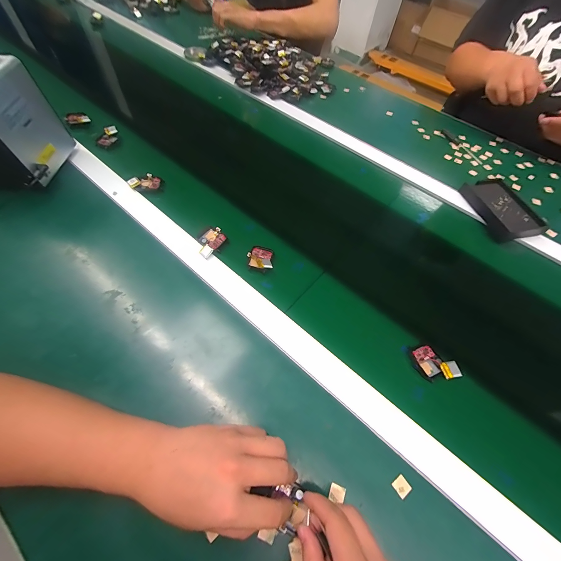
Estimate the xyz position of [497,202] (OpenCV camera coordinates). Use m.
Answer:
(0.414, -0.148, 0.509)

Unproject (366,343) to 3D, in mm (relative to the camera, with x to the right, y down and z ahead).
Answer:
(171, 124, 527)

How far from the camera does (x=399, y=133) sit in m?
0.66

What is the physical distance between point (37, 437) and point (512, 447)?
55.1 centimetres

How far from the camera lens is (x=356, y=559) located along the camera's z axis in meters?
0.19

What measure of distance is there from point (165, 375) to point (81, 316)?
0.14 metres

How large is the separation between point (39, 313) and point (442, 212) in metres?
0.67

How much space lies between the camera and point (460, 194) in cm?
52.8

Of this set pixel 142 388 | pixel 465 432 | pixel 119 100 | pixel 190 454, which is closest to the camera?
pixel 190 454

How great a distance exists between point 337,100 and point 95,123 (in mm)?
596

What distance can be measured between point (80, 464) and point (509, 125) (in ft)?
3.60

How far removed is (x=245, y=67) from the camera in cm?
69.8

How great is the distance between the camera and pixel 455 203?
523 mm

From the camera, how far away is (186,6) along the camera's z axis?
1021 millimetres

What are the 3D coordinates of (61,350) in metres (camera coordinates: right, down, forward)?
(-0.277, 0.088, 0.336)

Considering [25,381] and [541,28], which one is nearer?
[25,381]

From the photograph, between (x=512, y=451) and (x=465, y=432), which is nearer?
(x=512, y=451)

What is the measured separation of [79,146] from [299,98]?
50.7 cm

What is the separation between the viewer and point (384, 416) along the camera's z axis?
1.936ft

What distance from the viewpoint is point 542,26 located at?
61.2 centimetres

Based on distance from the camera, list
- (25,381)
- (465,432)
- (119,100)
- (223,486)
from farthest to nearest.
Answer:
1. (119,100)
2. (465,432)
3. (25,381)
4. (223,486)

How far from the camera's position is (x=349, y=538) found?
203 mm

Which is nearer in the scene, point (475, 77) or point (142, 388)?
point (142, 388)
